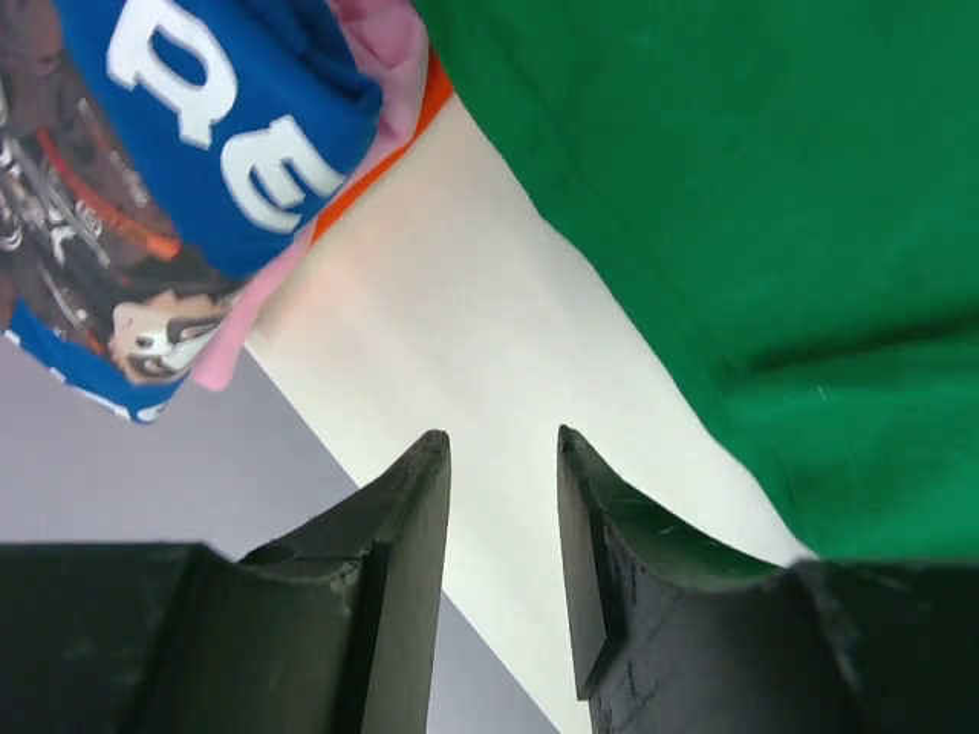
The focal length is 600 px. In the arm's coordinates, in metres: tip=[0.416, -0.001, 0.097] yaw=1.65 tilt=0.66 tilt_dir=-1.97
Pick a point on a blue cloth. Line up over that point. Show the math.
Blue cloth: pixel (230, 138)
Going straight down, the gripper lands at: (628, 324)
Error right in the picture ≈ -0.066 m
Error up in the picture ≈ 0.069 m
Picture right, in the arm's axes = (cos(yaw), sin(yaw)) = (cos(1.65), sin(1.65)) = (-0.079, 0.997)
Picture up, in the arm's axes = (-sin(yaw), cos(yaw)) = (-0.997, -0.079)
Move = error right × picture right + error up × picture up = -0.066 × (-0.079, 0.997) + 0.069 × (-0.997, -0.079) = (-0.064, -0.071) m
Goal = tip + move = (0.416, -0.001) + (-0.064, -0.071) = (0.352, -0.072) m
Distance to move = √((-0.064)² + (-0.071)²) = 0.096 m
Lined up already (within 0.02 m)? 0.096 ≥ 0.02, so no
